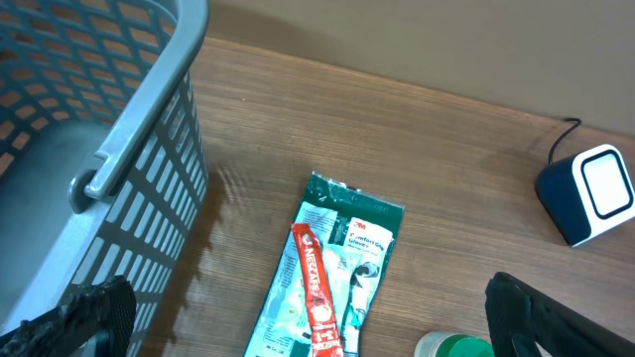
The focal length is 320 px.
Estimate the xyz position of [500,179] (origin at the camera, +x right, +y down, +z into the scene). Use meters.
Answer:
(0.283, 0.001, 0.498)

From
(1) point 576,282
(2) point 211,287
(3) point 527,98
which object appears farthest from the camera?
(3) point 527,98

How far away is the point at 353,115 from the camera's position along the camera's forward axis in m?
0.52

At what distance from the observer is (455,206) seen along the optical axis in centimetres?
47.2

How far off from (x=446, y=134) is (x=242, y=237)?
0.35 m

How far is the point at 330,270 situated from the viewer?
0.38 meters

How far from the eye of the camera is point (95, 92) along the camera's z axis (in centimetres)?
39.8

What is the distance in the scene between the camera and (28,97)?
391 millimetres

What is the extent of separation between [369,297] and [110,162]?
1.073 ft

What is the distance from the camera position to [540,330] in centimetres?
7.3

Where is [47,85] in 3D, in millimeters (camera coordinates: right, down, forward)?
(-330, -114, 387)

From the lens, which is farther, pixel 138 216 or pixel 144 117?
pixel 138 216

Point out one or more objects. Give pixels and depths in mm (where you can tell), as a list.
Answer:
- grey basket [99,149]
- scanner [590,193]: 419 mm

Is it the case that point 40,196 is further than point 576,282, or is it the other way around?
point 576,282

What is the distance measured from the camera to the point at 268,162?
18.43 inches

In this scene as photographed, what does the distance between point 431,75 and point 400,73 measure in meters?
0.05

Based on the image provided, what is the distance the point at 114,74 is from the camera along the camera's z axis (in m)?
0.36

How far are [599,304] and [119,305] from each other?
0.58 metres
